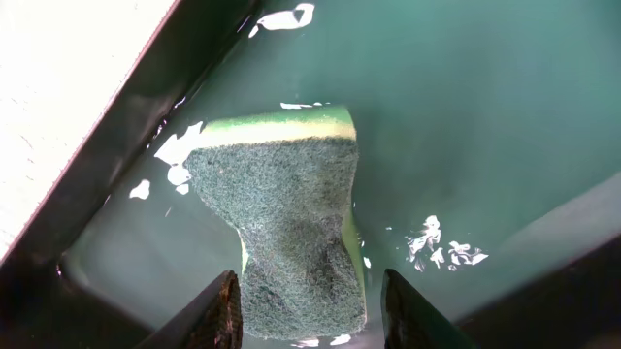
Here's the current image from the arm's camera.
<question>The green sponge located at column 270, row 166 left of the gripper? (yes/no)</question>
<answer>yes</answer>
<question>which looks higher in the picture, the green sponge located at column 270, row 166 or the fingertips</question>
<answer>the green sponge located at column 270, row 166</answer>
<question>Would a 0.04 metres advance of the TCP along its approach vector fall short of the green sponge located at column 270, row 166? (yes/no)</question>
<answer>no</answer>
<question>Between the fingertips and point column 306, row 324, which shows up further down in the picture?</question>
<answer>point column 306, row 324</answer>
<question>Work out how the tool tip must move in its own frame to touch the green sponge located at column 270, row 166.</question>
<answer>0.011 metres left, 0.033 metres up, 0.015 metres forward</answer>
